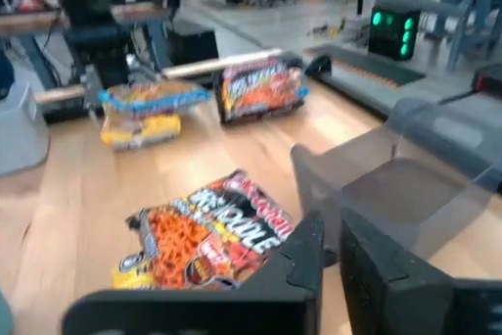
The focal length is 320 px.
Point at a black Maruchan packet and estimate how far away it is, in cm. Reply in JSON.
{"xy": [260, 89], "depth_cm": 52.0}
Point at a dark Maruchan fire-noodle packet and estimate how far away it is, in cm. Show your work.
Location: (212, 233)
Opposite edges: (151, 263), (282, 210)
Apparent span = √((282 - 151)² + (263 - 210)²) = 141 px
Physical span ≈ 10.0 cm
Distance = focal length · physical span / apparent span = 320 · 10.0 / 141 = 22.7 cm
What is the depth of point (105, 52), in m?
0.53
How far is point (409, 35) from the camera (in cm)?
340.7
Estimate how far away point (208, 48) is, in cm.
219.0
